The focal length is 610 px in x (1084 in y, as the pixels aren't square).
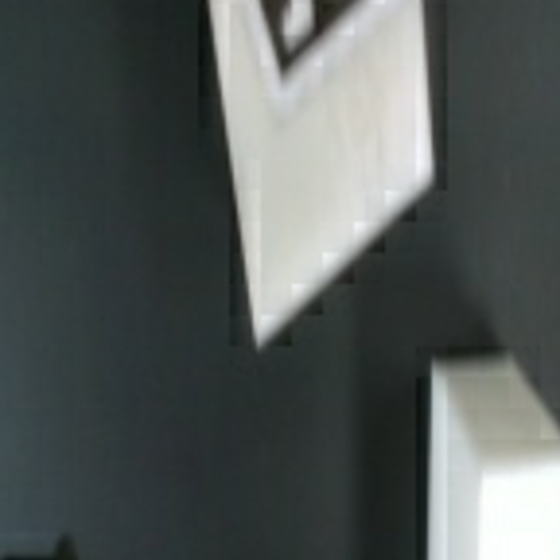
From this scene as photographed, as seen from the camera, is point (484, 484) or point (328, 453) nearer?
point (484, 484)

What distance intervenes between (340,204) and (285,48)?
0.69 inches

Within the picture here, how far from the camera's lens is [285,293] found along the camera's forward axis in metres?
0.107

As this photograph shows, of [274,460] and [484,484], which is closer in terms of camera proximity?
[484,484]

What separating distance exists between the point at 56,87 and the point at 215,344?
0.047 meters

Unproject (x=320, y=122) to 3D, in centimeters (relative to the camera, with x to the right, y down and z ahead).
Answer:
(0.7, -1.5, 10.3)

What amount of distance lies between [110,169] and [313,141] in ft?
0.176

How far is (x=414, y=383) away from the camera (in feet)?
0.502

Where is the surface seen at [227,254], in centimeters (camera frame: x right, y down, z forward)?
(-1.2, -0.3, 14.2)

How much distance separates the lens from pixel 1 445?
0.472 feet

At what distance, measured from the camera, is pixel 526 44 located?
5.57 inches

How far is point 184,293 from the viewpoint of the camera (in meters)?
0.143

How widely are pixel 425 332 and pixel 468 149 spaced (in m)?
0.027

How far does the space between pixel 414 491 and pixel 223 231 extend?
6.3cm

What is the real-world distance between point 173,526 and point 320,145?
0.075 metres

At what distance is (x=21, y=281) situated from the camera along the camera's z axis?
138 mm

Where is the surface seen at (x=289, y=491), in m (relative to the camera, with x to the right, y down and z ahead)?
(0.002, 0.030, 0.154)

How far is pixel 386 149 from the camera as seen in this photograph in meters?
0.105

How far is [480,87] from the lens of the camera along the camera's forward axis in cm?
14.2

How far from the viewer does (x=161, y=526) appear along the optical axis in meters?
0.152
